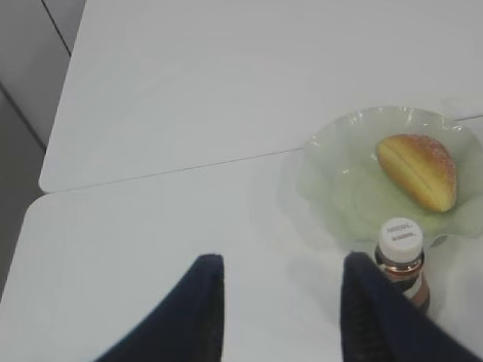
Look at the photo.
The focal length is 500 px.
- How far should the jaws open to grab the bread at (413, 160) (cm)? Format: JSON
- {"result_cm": 6.4}
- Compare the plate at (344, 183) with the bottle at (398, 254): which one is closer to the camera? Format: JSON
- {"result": "bottle"}
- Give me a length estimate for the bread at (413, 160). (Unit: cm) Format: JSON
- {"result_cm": 10.2}
